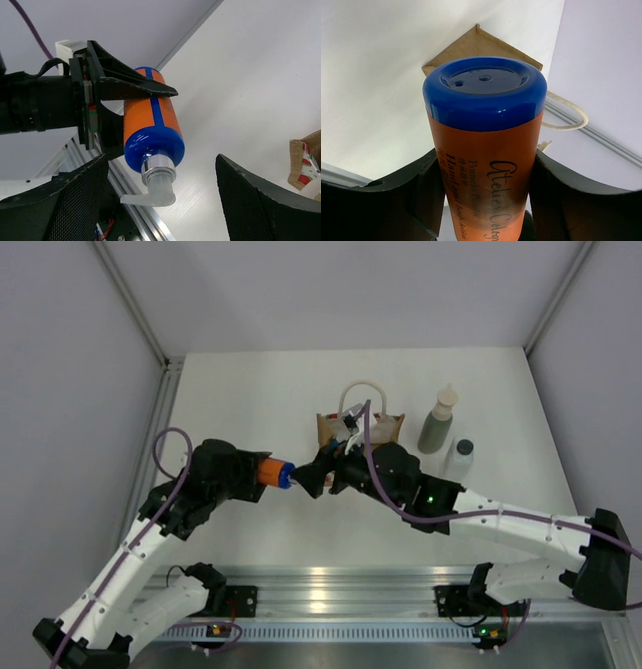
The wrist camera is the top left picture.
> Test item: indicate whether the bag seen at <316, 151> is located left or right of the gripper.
It's right for the bag seen at <316, 151>.
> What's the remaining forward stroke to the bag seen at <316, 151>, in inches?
2.1 in ahead.
